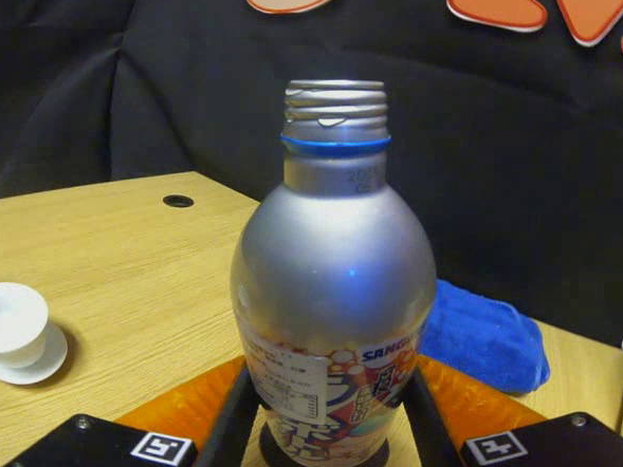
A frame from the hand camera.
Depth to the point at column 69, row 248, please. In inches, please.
14.4 in
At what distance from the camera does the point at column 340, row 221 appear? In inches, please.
3.1 in
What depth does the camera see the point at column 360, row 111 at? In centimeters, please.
7.2 cm
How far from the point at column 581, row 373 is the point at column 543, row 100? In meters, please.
0.358 m
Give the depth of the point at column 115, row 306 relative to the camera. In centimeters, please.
29.6 cm
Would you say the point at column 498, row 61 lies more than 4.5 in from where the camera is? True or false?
true
